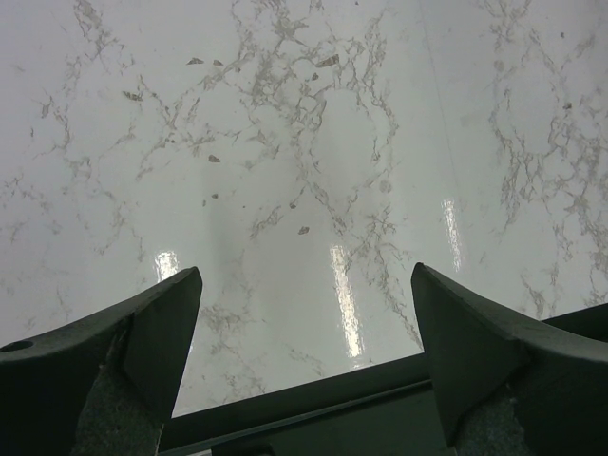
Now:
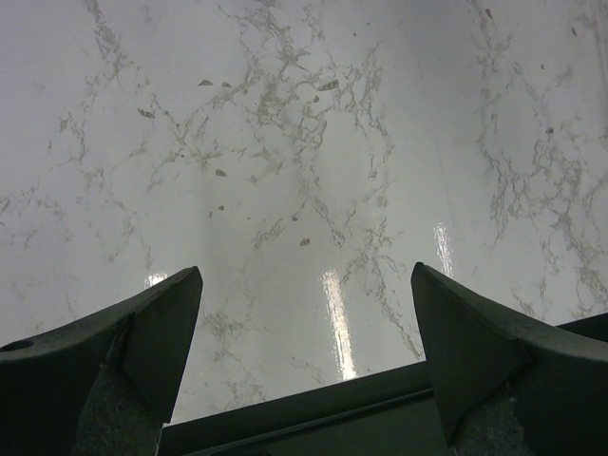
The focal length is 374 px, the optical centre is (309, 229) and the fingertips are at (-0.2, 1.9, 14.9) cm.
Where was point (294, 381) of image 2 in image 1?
[294, 373]
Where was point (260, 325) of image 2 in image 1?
[258, 317]
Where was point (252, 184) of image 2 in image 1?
[247, 170]
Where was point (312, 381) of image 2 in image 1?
[312, 373]
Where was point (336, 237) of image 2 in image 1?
[337, 224]
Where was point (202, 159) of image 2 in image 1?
[194, 144]
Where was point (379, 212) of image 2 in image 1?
[382, 197]
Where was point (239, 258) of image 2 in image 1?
[235, 249]
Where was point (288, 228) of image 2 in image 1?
[286, 216]
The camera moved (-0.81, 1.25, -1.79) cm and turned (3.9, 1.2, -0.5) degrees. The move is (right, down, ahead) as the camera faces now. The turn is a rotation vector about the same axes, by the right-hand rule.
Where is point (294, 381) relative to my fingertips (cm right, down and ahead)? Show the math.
In image 1: (294, 373)
Lens distortion: small
With the camera's turn undone = (294, 373) rotated by (-3.9, -1.2, 0.5) degrees = (284, 403)
Shift in y = 403 - 381 = 22 px
Pixels from centre = 403 - 229 = 174 px
Depth = (focal length · move down - pixels from centre · move ahead) / shift = (374 · 1.25 - 174 · (-1.79)) / 22 = (467.5 - (-311.46)) / 22 = 778.96 / 22 = 35.4 cm
Right of the camera = (x - centre x) · depth / focal length = (294 - 309) · 35.4 / 374 = -1.4 cm
Down from the camera = (y - centre y) · depth / focal length = (381 - 229) · 35.4 / 374 = 14.4 cm
From the fingertips = (right, down, depth) - fingertips = (-1.4, 14.4, 35.4) - (-0.2, 1.9, 14.9) = (-1.2, 12.5, 20.5) cm
If I closed now, would that point be between the fingertips? no
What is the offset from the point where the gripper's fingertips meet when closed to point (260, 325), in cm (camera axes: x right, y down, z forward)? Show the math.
In image 1: (258, 317)
Lens distortion: small
With the camera's turn undone = (258, 317) rotated by (-3.9, -1.2, 0.5) degrees = (248, 344)
Shift in y = 344 - 325 = 19 px
Pixels from centre = 344 - 229 = 115 px
Depth = (focal length · move down - pixels from centre · move ahead) / shift = (374 · 1.25 - 115 · (-1.79)) / 19 = (467.5 - (-205.85)) / 19 = 673.35 / 19 = 35.4 cm
Right of the camera = (x - centre x) · depth / focal length = (260 - 309) · 35.4 / 374 = -4.6 cm
Down from the camera = (y - centre y) · depth / focal length = (325 - 229) · 35.4 / 374 = 9.1 cm
From the fingertips = (right, down, depth) - fingertips = (-4.6, 9.1, 35.4) - (-0.2, 1.9, 14.9) = (-4.4, 7.2, 20.5) cm
If I closed now, would that point be between the fingertips? no
